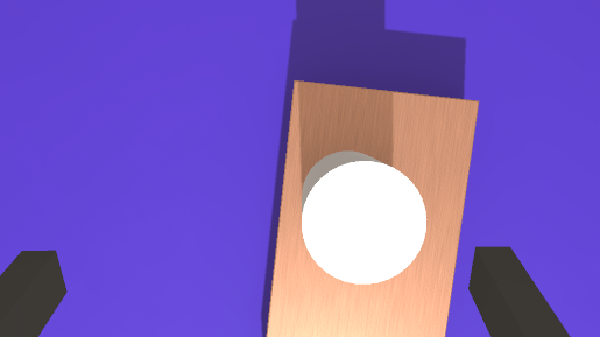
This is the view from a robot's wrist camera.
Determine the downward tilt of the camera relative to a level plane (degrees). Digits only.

85

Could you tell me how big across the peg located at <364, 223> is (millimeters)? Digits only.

39

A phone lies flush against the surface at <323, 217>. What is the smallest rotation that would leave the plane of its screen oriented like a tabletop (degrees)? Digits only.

0

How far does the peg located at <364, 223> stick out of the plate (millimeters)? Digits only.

59

